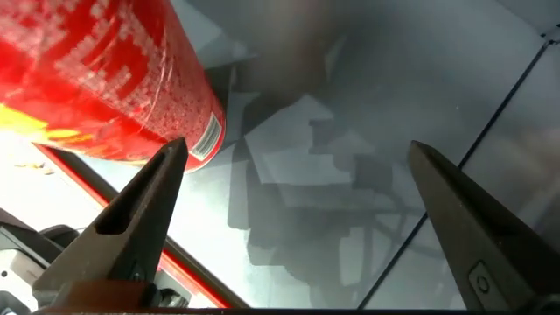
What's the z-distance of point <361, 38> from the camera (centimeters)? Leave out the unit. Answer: 22.8
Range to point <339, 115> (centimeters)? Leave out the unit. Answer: 21.4
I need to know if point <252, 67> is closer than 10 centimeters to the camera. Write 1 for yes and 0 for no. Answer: 0
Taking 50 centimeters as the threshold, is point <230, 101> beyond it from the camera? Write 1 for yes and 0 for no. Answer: 0
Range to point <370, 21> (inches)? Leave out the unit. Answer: 9.1
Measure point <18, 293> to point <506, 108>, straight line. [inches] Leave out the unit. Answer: 19.7
